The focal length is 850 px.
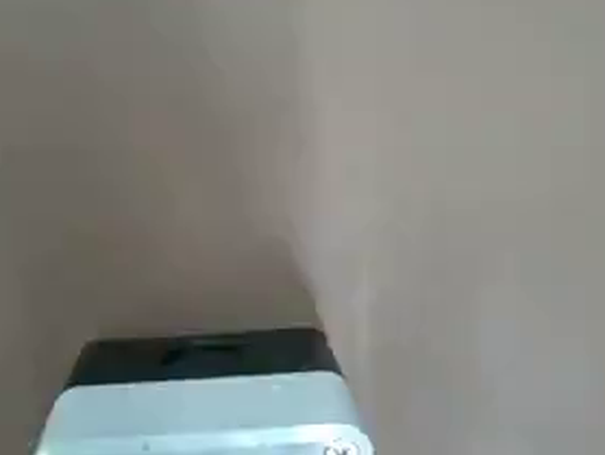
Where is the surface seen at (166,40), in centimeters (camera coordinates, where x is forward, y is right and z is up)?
(21.5, -3.4, 4.7)

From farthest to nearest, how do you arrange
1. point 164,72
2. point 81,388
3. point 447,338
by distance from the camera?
point 447,338 → point 164,72 → point 81,388

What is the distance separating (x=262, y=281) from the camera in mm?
229

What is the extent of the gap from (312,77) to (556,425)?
0.12 m

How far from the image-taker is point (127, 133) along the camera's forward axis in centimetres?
21.8

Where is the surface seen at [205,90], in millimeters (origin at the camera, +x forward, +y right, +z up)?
(218, -25, 35)

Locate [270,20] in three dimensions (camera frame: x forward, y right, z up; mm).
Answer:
(216, -8, 51)

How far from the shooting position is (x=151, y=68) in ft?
0.71

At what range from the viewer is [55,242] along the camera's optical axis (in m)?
0.22

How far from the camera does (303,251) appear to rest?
22.9 centimetres

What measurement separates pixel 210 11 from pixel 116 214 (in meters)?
0.06

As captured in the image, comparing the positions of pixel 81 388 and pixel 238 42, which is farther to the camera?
pixel 238 42

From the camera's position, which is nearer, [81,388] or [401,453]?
[81,388]

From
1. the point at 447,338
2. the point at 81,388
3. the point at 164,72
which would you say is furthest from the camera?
the point at 447,338

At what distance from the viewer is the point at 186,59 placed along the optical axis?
0.22 meters

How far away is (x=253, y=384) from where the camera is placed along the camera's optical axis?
7.45 inches

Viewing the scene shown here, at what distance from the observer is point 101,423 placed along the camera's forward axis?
17.2cm

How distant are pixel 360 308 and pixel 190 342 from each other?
0.157 ft

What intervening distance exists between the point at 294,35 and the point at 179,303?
76 mm

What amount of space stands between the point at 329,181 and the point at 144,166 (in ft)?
0.16

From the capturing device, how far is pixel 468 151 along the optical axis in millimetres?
228

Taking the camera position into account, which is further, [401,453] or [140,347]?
[401,453]
